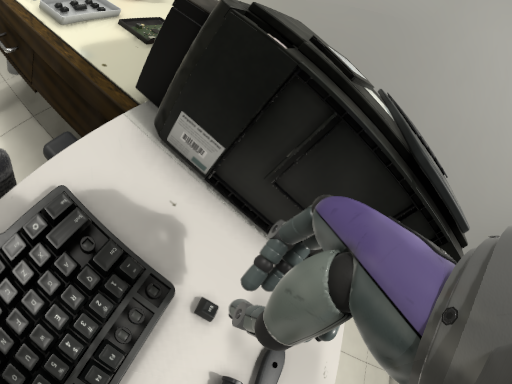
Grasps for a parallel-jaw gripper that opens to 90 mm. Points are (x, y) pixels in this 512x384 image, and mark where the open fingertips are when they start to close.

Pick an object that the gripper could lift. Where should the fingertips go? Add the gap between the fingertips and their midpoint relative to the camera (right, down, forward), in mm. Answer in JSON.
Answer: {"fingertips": [[186, 298], [222, 320]], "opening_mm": 40, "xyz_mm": [-46, 105, 200]}

